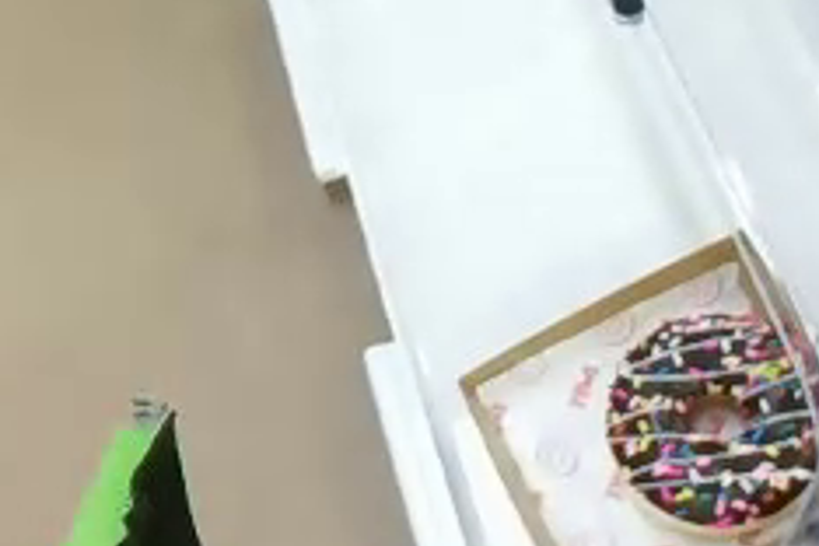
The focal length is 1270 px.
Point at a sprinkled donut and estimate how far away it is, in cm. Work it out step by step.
Location: (712, 418)
Opposite edges: (662, 328), (759, 522)
Span in pixels = sqrt((759 - 662)**2 + (522 - 328)**2) = 217 px
Actual span ~ 9.1 cm
Distance from the camera = focal length * actual span / span in pixels = 1270 * 9.1 / 217 = 53.3 cm
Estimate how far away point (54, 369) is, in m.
0.612
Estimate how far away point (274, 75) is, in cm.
69.3
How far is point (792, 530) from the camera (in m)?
0.474
